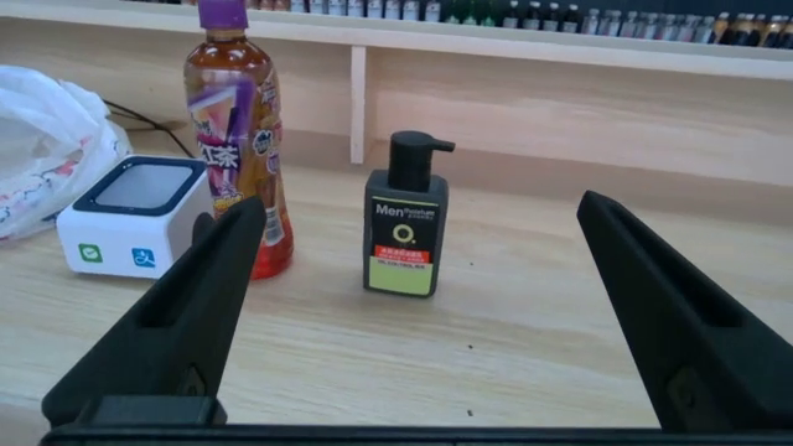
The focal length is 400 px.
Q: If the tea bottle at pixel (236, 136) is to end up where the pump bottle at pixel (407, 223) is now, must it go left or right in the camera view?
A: right
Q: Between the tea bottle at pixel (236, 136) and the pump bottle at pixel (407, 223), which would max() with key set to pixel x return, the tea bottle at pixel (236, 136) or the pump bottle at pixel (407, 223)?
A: the pump bottle
